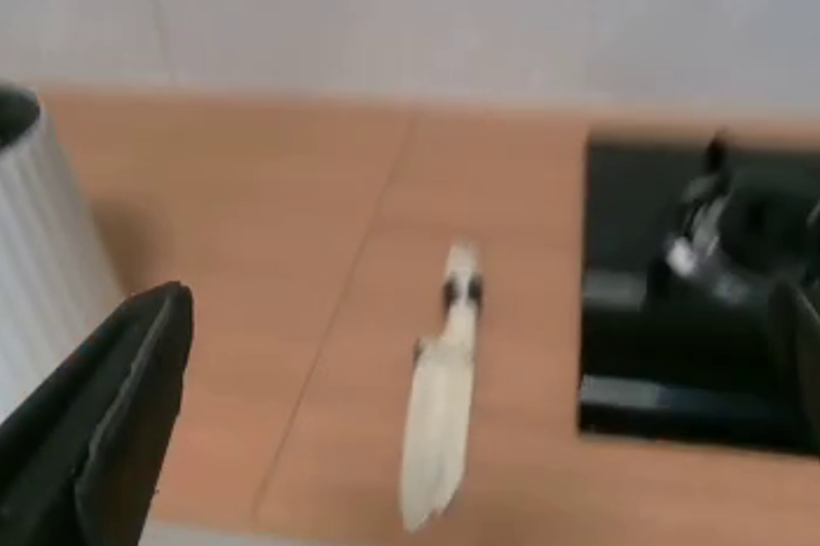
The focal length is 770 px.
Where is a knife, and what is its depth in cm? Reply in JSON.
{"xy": [436, 390], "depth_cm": 52.1}
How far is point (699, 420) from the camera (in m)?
0.514
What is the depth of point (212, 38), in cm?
93.5
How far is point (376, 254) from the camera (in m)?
0.645
